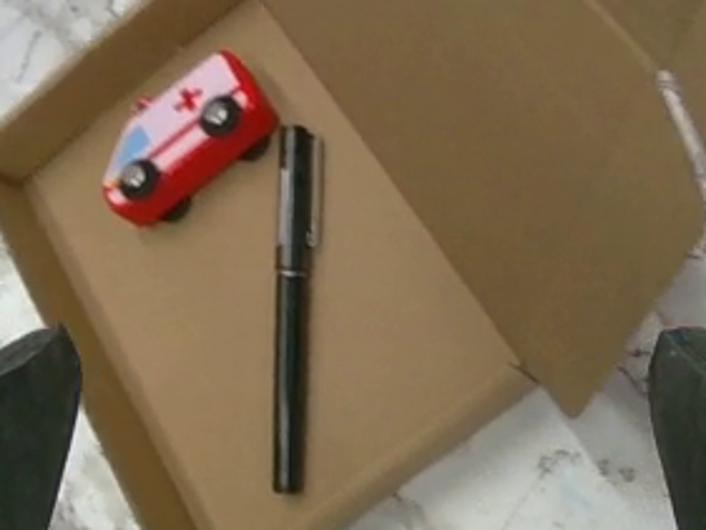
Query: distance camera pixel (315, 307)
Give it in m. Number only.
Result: 0.358
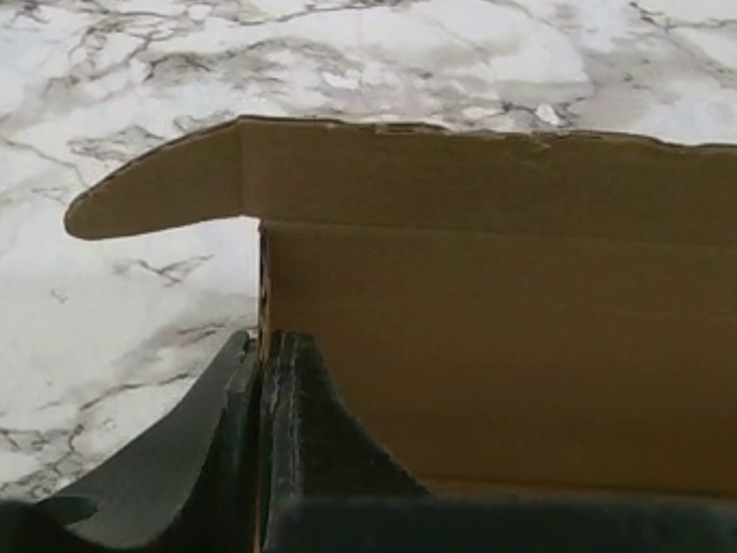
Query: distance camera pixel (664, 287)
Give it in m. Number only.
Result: 0.170
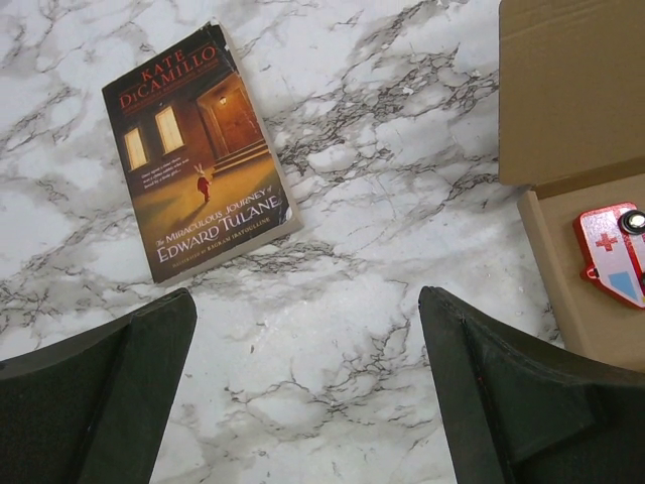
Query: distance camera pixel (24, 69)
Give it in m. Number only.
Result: 0.401
